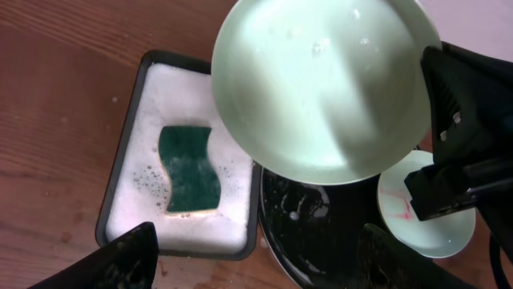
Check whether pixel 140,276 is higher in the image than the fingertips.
no
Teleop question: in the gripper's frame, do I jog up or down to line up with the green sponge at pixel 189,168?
down
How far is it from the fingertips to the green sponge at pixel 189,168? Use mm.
about 266 millimetres
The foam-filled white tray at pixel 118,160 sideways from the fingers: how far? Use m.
left by 0.178 metres
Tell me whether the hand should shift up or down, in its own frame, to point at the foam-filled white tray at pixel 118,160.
down
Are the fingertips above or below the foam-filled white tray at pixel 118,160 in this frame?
below
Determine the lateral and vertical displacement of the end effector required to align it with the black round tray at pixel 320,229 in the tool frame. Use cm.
right by 9.7 centimetres, down by 22.5 centimetres
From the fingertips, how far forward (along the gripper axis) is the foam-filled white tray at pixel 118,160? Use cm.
about 21.5 centimetres
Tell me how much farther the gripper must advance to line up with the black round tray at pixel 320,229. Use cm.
about 23.7 centimetres
